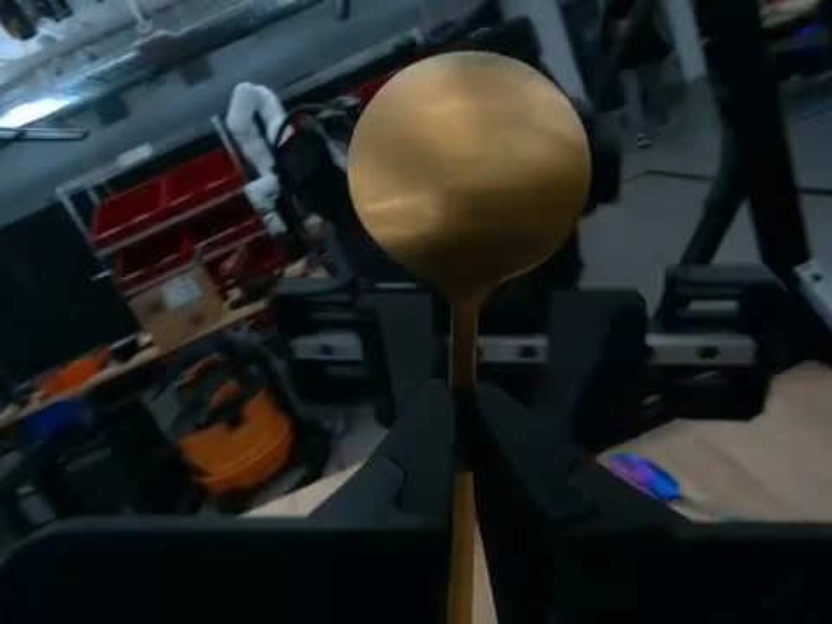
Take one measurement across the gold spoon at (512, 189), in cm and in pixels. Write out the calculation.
Physical size ≈ 3.7 cm
Edge pixels: (392, 255), (588, 149)
Size in pixels = sqrt((588 - 392)^2 + (255 - 149)^2) = 223 px
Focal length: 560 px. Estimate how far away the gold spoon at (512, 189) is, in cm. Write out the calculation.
Depth = focal length * physical size / size in pixels = 560 * 3.7 / 223 = 9.3 cm
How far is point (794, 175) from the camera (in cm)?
53.5
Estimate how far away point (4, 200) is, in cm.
454.9
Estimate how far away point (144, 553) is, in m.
0.034
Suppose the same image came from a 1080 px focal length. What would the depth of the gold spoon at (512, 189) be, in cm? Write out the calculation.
Depth = focal length * physical size / size in pixels = 1080 * 3.7 / 223 = 17.9 cm
